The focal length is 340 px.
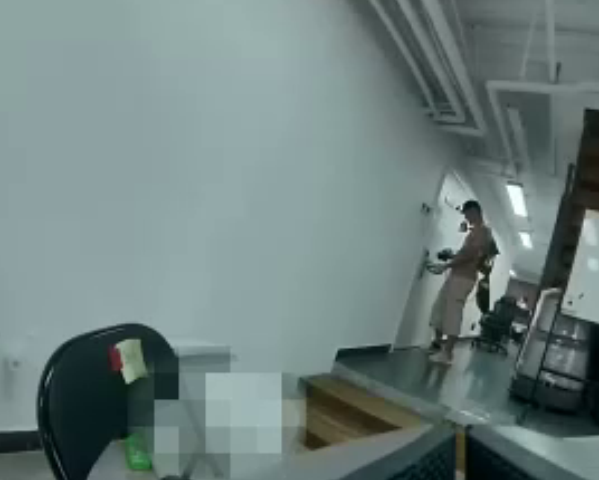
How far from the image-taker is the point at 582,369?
6.567 feet

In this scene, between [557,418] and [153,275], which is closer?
[153,275]

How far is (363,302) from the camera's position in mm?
2863

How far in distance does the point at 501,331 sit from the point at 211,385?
4.471 metres

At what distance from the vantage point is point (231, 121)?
1.714 m

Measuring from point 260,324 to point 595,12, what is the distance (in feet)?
9.351

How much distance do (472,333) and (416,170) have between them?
2.785 metres

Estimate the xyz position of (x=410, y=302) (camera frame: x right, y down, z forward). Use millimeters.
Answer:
(1171, 696, 3544)

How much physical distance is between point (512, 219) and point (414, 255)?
2.291 m

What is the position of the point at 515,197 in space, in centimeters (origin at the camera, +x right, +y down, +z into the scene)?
(290.1, -65.3, 398.3)

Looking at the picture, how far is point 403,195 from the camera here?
298.6 centimetres

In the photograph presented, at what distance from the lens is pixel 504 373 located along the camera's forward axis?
3.230 metres

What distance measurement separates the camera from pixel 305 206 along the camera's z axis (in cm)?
218.4

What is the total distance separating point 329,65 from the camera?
2.025 meters

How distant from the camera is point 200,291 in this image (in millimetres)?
1794

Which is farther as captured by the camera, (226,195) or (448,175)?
(448,175)

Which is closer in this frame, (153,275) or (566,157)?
(153,275)
